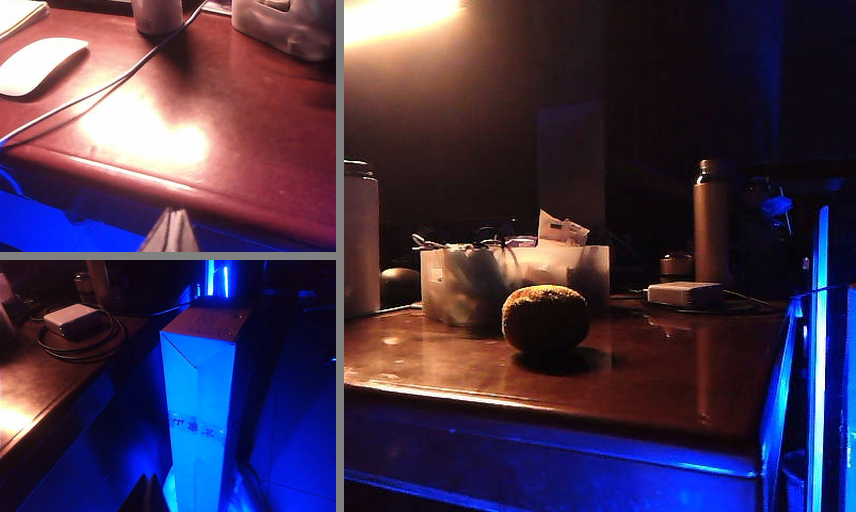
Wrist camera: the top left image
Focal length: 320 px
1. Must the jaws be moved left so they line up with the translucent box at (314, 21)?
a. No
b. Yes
a. No
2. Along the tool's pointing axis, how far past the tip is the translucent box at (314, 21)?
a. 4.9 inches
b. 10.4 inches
b. 10.4 inches
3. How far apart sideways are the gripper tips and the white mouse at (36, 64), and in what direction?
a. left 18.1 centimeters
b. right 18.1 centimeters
a. left 18.1 centimeters
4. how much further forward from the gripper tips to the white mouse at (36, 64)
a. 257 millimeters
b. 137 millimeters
a. 257 millimeters
